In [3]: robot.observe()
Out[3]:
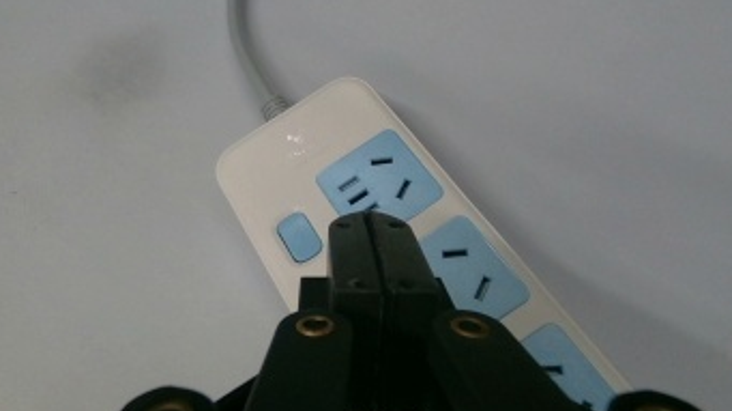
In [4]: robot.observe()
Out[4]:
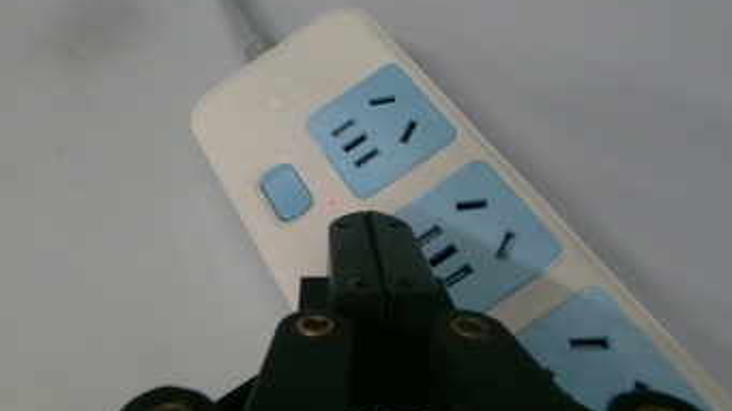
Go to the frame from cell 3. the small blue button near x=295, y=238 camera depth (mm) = 164
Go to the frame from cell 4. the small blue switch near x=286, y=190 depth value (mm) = 138
